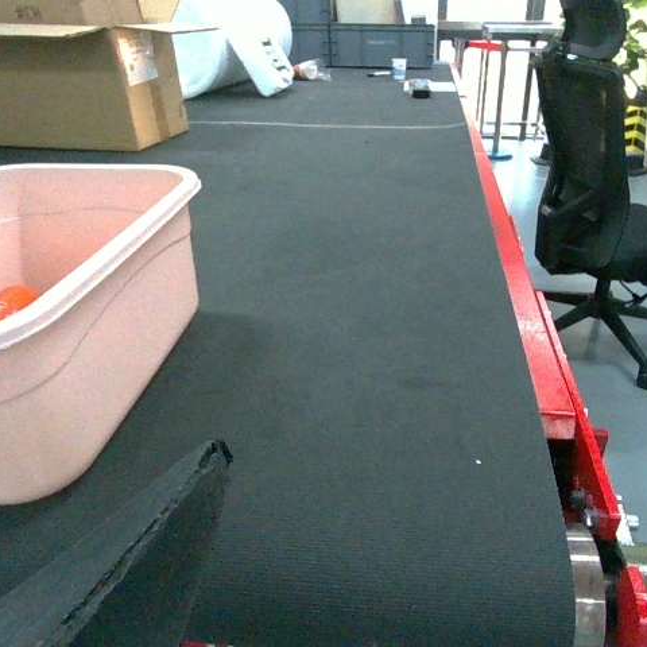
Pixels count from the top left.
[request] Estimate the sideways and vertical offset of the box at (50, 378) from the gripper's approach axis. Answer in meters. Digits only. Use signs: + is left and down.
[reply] (0.213, 0.109)
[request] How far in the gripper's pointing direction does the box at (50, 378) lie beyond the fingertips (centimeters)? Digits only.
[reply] 18.0
